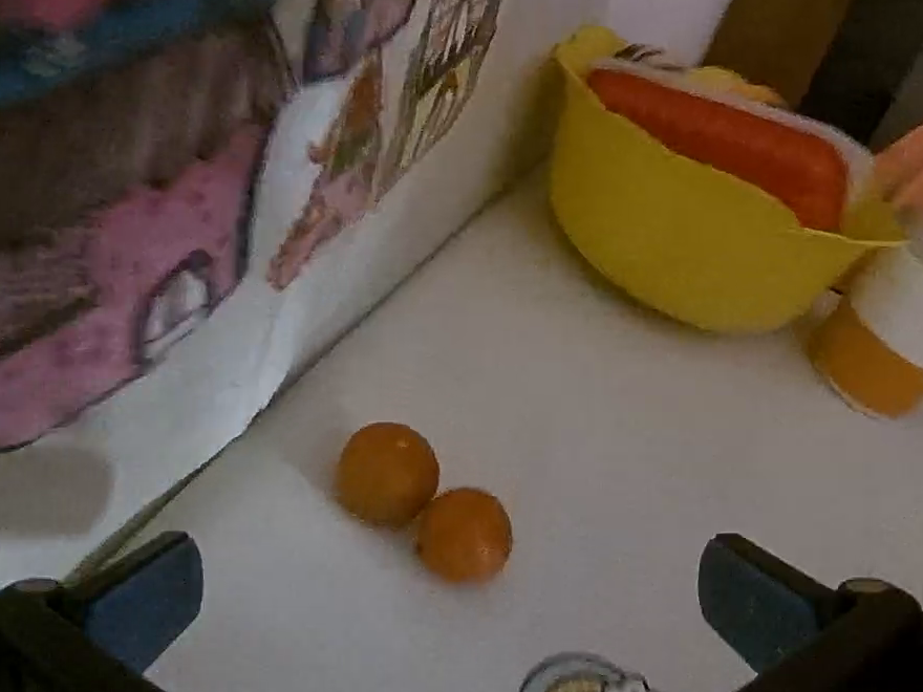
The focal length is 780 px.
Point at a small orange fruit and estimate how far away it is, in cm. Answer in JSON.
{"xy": [388, 468], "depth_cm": 23.7}
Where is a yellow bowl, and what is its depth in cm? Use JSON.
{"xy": [703, 245], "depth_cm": 34.4}
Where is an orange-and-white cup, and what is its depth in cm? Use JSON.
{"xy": [913, 311], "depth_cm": 36.9}
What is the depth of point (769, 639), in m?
0.108
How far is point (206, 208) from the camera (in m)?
0.144
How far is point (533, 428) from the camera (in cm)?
30.8
